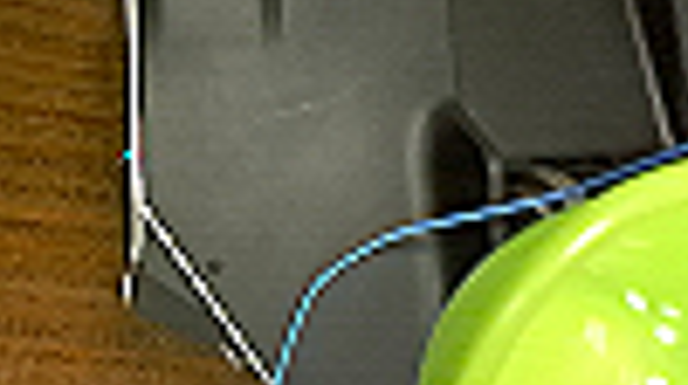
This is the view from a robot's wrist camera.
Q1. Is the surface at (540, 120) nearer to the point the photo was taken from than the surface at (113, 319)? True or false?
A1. True

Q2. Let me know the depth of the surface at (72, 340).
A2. 67 centimeters

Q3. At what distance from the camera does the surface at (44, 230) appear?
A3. 63 centimeters

